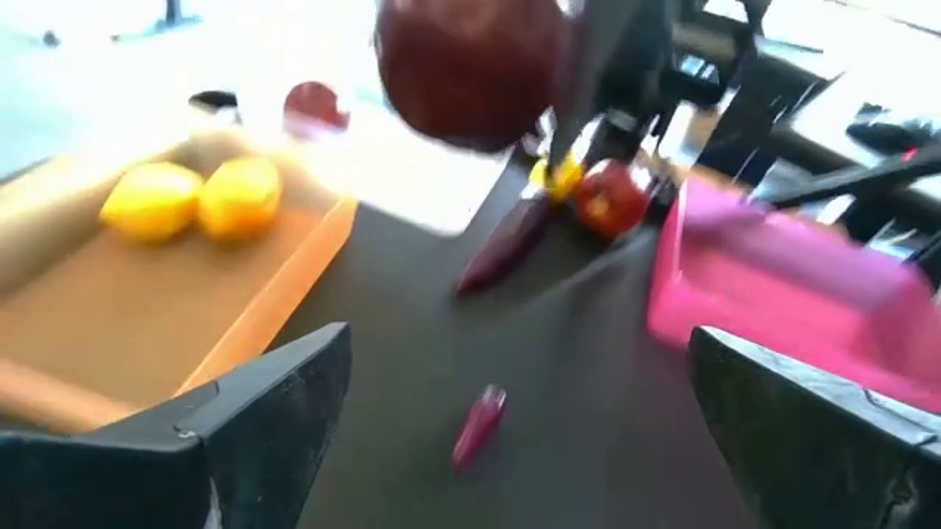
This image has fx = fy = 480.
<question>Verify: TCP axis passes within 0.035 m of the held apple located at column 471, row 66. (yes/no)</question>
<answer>No</answer>
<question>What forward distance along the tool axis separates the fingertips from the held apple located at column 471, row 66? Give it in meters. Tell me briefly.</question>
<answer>0.078 m along the approach axis.</answer>
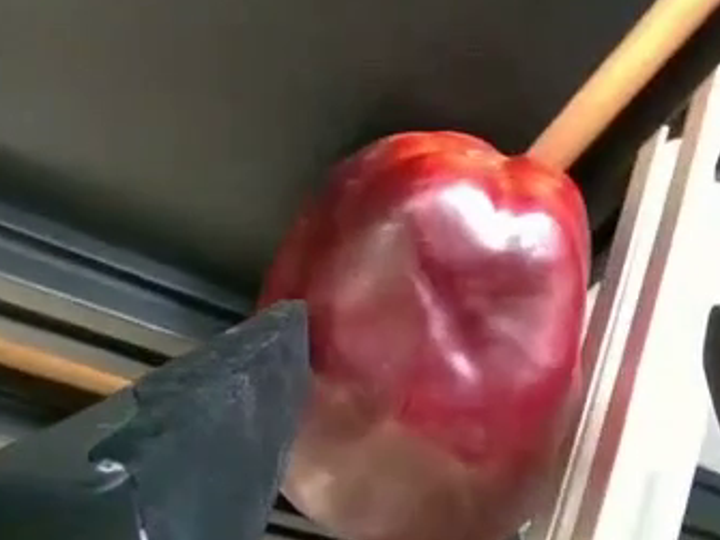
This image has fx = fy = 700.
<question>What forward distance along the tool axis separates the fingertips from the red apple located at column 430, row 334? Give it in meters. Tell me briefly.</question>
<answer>0.016 m along the approach axis.</answer>
